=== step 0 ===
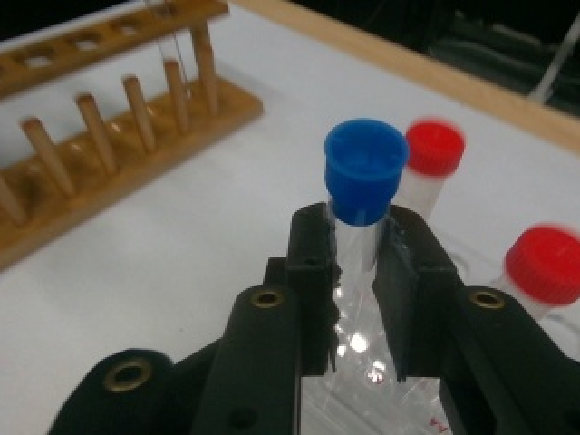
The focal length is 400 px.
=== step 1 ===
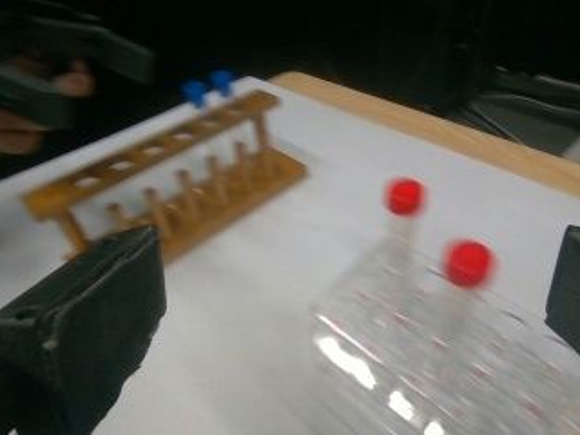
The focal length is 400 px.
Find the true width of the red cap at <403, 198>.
0.019 meters
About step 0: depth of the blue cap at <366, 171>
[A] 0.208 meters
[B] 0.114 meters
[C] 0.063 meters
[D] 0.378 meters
C
